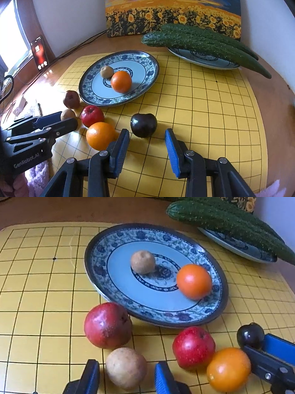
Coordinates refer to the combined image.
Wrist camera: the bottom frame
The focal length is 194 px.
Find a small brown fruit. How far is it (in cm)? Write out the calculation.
Pixel: (142, 261)
Opposite edges: (130, 264), (155, 260)
Size in the image = √((155 − 130)² + (264 − 260)²) = 25 px
Physical size ≈ 2.3 cm
Depth = focal length × physical size ÷ size in the image = 194 × 2.3 ÷ 25 = 17.8 cm
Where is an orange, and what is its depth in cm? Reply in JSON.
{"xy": [193, 281], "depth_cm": 15.6}
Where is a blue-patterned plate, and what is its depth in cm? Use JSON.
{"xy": [98, 277], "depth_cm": 16.4}
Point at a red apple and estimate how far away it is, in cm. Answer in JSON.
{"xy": [193, 346], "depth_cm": 12.1}
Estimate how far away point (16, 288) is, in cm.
15.6
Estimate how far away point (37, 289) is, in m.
0.159
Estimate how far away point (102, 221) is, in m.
0.248
